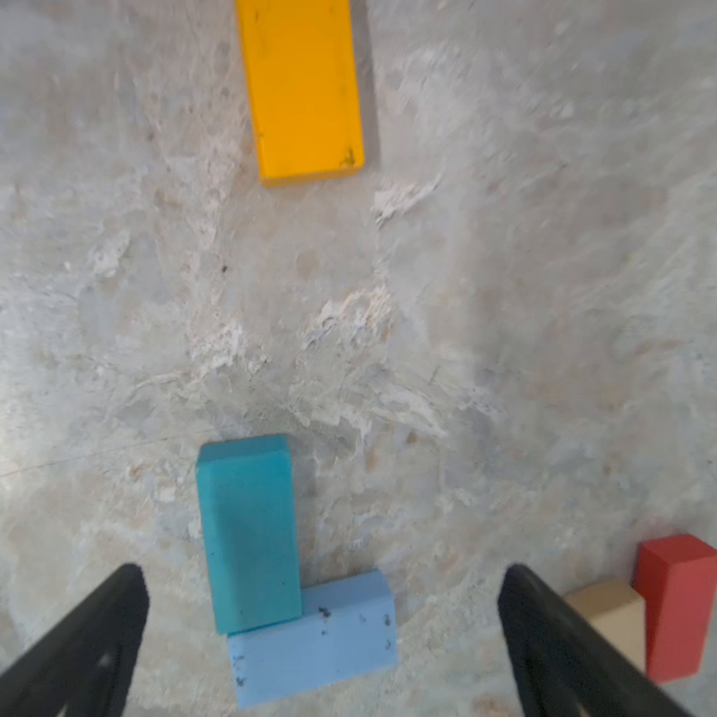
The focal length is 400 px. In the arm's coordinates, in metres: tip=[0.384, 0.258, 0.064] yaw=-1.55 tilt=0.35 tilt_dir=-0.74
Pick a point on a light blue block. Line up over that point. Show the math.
Light blue block: at (318, 640)
Going straight down, the gripper lands at: (297, 485)
Offset right in the picture: about 0.004 m
Offset up in the picture: about -0.048 m
Picture right, in the arm's axes = (cos(yaw), sin(yaw)) = (cos(-1.55), sin(-1.55)) = (0.021, -1.000)
Picture up, in the arm's axes = (-sin(yaw), cos(yaw)) = (1.000, 0.021)
Move = offset right * picture right + offset up * picture up = 0.004 * (0.021, -1.000) + (-0.048) * (1.000, 0.021) = (-0.048, -0.005) m
New position = tip + move = (0.384, 0.258) + (-0.048, -0.005) = (0.336, 0.253) m
Length of the move = sqrt((-0.048)^2 + (-0.005)^2) = 0.048 m
Lined up to begin with (within 0.02 m)? 0.048 >= 0.02, so no
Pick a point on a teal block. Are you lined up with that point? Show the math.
Teal block: at (246, 533)
Going straight down, the gripper lands at: (297, 485)
Offset right in the picture: about -0.018 m
Offset up in the picture: about -0.006 m
Picture right, in the arm's axes = (cos(yaw), sin(yaw)) = (cos(-1.55), sin(-1.55)) = (0.021, -1.000)
Picture up, in the arm's axes = (-sin(yaw), cos(yaw)) = (1.000, 0.021)
Move = offset right * picture right + offset up * picture up = -0.018 * (0.021, -1.000) + (-0.006) * (1.000, 0.021) = (-0.006, 0.018) m
New position = tip + move = (0.384, 0.258) + (-0.006, 0.018) = (0.378, 0.276) m
Length of the move = sqrt((-0.006)^2 + 0.018^2) = 0.019 m
Lined up (within 0.02 m)? 0.019 < 0.02, so yes
